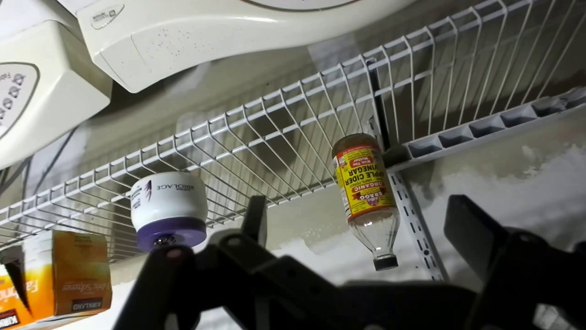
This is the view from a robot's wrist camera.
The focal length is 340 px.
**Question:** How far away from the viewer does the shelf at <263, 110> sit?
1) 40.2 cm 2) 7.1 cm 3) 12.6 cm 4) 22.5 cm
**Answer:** 1

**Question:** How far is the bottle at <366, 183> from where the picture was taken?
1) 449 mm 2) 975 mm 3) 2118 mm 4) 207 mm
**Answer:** 1

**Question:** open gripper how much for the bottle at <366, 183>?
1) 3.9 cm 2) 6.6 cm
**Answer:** 2

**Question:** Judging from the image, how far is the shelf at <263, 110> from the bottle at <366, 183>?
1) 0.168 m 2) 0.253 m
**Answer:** 1

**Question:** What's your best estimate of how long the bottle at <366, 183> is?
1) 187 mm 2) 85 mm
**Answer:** 1

